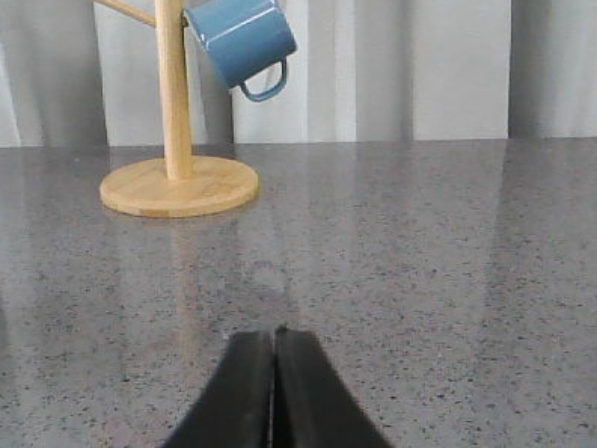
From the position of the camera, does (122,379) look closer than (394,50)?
Yes

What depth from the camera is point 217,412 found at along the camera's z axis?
8.7 cm

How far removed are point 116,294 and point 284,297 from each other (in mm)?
100

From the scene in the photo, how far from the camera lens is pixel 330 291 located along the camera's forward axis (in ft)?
1.450

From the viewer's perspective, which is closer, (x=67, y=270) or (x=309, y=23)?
(x=67, y=270)

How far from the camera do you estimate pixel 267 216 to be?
56.1 centimetres

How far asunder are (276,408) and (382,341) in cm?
29.9

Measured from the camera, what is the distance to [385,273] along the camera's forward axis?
466 mm

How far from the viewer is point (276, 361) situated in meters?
0.102

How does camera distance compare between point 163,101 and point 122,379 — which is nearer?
point 122,379

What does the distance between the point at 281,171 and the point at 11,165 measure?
0.844ft

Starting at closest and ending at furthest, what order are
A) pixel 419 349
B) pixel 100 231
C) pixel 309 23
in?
pixel 419 349
pixel 100 231
pixel 309 23

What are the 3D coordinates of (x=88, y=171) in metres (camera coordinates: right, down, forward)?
(-0.194, -0.049, 0.676)

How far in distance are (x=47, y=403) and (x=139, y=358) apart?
0.052m

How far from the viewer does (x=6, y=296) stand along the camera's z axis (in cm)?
44.0

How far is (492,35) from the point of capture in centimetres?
71.8

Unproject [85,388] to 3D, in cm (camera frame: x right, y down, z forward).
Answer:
(-10.1, 7.8, 35.1)

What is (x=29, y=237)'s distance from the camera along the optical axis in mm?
526

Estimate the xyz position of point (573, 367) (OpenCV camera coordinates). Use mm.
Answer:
(132, 68, 366)

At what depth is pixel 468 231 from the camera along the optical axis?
53.2 cm

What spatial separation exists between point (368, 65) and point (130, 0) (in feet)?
0.798

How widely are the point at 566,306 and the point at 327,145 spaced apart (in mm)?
364

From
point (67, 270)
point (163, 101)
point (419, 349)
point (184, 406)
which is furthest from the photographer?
point (163, 101)
